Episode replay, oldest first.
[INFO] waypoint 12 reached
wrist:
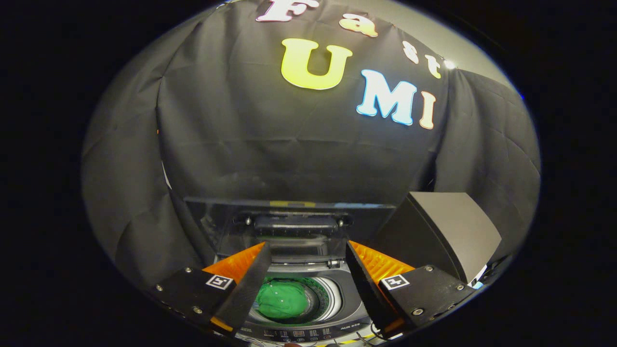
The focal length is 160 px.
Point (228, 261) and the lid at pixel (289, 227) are 135 millimeters apart.
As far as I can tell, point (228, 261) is 98 millimeters from the camera.
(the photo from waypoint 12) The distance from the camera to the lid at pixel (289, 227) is 229 millimeters.
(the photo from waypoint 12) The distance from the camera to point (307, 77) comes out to 547 millimeters.
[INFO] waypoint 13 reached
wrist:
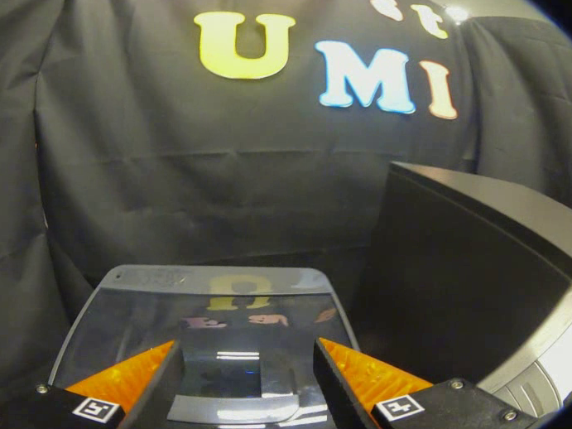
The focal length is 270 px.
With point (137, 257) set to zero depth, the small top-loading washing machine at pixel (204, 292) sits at -364 millimeters.
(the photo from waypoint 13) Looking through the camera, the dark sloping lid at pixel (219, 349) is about 285 millimeters away.
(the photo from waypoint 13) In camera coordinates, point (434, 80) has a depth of 864 millimeters.
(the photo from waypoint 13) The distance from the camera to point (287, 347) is 299 millimeters.
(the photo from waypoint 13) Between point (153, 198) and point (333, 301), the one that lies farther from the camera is point (153, 198).
